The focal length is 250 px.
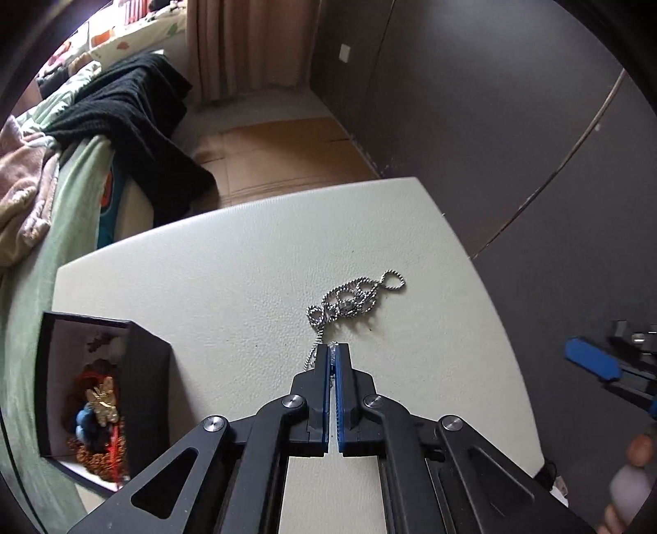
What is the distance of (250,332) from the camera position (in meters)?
0.17

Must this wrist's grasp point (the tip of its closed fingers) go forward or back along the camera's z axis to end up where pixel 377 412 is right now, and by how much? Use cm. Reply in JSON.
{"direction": "back", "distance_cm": 5.7}

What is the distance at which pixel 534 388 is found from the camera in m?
0.45

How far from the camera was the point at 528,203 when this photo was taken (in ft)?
1.29

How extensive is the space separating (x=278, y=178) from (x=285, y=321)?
781 millimetres

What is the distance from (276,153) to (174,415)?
98.2cm

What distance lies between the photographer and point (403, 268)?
8.33 inches

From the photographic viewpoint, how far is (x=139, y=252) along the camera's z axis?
182mm

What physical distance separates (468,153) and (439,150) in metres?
0.11

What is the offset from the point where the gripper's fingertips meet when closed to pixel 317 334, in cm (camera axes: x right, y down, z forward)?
(-0.9, 0.0, 4.9)

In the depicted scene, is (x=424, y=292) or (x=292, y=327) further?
(x=424, y=292)

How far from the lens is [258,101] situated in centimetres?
107.2

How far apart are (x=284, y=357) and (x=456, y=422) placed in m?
0.13

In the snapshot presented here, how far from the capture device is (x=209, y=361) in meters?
0.16

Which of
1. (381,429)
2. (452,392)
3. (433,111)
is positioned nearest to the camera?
(381,429)

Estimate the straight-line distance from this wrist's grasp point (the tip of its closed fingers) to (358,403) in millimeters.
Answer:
51

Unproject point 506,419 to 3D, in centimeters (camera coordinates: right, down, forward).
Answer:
(15.7, 11.9, 16.2)

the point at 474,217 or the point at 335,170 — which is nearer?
the point at 474,217

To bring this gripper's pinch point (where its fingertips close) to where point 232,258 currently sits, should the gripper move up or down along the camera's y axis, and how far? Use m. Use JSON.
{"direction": "up", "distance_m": 0.056}

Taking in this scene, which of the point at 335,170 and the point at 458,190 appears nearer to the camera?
the point at 458,190

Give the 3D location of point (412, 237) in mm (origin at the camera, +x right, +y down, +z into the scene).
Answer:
(77, -46, 227)

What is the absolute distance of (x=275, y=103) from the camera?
1075mm

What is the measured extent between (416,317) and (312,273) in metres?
0.09

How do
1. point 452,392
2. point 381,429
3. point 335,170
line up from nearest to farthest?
point 381,429
point 452,392
point 335,170

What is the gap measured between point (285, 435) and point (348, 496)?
121 mm

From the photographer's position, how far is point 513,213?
0.44m

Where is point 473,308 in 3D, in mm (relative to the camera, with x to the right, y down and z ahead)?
(130, 21, 203)
